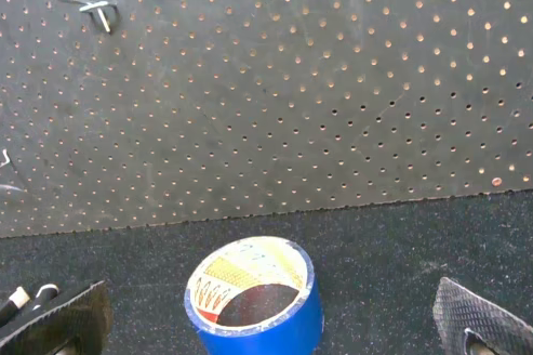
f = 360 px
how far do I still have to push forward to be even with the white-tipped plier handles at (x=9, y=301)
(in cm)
17.2 centimeters
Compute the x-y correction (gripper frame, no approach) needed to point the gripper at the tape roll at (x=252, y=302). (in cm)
1.9 centimeters left and 15.1 centimeters down
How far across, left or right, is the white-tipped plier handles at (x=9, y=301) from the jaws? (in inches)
10.5 inches left
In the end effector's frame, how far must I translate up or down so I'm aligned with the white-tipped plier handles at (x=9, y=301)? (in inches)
8.0 inches down
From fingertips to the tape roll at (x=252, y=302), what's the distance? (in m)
0.200 meters
